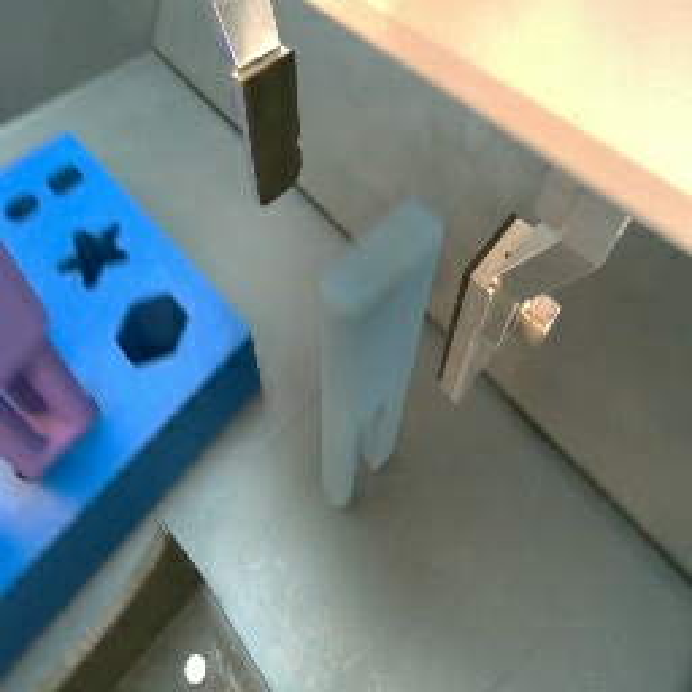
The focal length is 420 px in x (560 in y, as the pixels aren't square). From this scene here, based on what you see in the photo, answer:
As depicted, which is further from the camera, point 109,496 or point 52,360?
point 109,496

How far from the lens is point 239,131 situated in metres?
0.43

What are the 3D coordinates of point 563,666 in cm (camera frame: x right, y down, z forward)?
(12.5, 13.3, 23.1)

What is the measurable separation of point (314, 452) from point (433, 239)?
0.518 feet

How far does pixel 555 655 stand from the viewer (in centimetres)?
23.3

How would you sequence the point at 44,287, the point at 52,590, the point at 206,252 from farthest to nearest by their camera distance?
the point at 206,252 → the point at 44,287 → the point at 52,590

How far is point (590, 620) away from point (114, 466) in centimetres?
27.4

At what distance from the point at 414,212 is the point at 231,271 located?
219 millimetres

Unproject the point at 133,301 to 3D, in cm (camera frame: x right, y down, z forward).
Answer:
(-13.1, -2.1, 26.9)

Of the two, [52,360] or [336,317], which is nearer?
[336,317]

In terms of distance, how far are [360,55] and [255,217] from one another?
0.446ft

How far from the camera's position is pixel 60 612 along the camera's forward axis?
0.770 feet

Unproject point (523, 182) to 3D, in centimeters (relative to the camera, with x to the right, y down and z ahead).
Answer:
(12.6, -8.4, 28.6)

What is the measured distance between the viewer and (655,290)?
249 mm

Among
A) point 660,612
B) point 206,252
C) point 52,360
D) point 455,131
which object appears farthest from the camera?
point 206,252

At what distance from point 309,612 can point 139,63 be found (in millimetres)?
484

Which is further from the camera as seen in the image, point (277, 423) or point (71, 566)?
point (277, 423)

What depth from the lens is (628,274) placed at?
0.26 metres

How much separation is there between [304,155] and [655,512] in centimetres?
33.0

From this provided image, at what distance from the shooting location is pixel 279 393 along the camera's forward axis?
0.30 metres

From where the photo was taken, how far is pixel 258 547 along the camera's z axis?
254 mm

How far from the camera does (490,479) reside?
277 mm

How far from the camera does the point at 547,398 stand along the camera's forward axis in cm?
28.3
